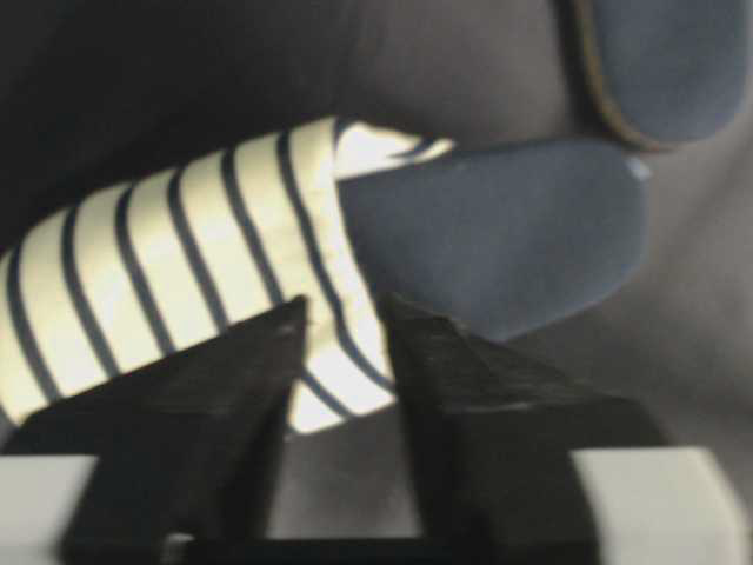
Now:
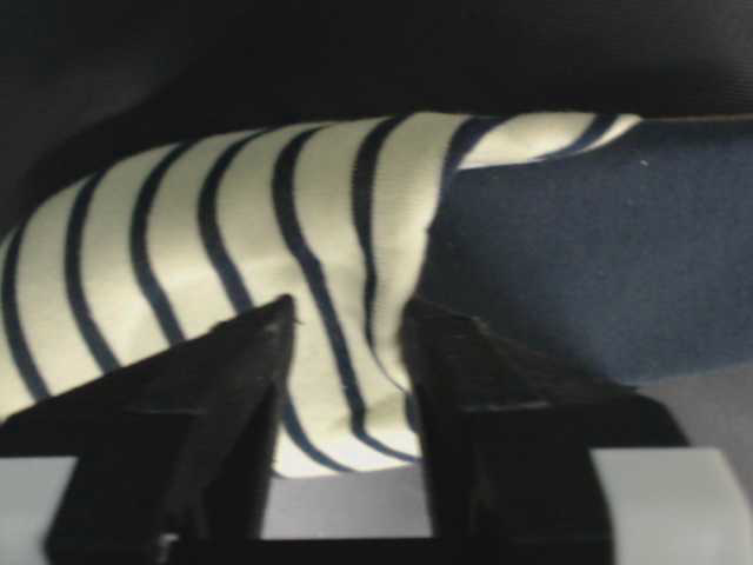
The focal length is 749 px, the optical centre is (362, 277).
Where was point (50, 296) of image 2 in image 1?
[48, 281]
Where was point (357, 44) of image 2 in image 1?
[261, 113]
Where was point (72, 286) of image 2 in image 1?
[67, 271]
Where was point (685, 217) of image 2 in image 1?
[497, 207]
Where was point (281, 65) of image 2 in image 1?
[210, 129]
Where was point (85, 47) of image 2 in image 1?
[68, 122]
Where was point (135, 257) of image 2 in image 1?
[118, 240]
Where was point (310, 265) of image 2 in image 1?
[248, 227]
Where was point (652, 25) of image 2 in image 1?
[453, 95]
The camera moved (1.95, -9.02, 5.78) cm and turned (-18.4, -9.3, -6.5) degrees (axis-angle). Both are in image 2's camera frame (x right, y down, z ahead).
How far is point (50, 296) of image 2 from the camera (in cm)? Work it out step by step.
Match in image 1: (48, 281)
Lens distortion: small
With the camera's turn undone = (48, 281) rotated by (18.4, 9.3, 6.5) degrees = (185, 9)
Disparity in y = 9 - 296 = -287 px
Pixels from centre = 9 - 277 = -268 px
Depth = (focal length * move down - pixels from centre * move ahead) / disparity = (749 * (-9.02) - (-268) * 5.78) / (-287) = (-6755.98 - (-1549.04)) / (-287) = -5206.94 / (-287) = 18.1 cm
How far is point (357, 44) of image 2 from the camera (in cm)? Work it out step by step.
Match in image 1: (261, 113)
Lens distortion: small
With the camera's turn undone = (261, 113) rotated by (18.4, 9.3, 6.5) degrees = (415, -171)
Disparity in y = -171 - 44 = -215 px
Pixels from centre = -171 - 277 = -448 px
Depth = (focal length * move down - pixels from centre * move ahead) / disparity = (749 * (-9.02) - (-448) * 5.78) / (-215) = (-6755.98 - (-2589.44)) / (-215) = -4166.54 / (-215) = 19.4 cm
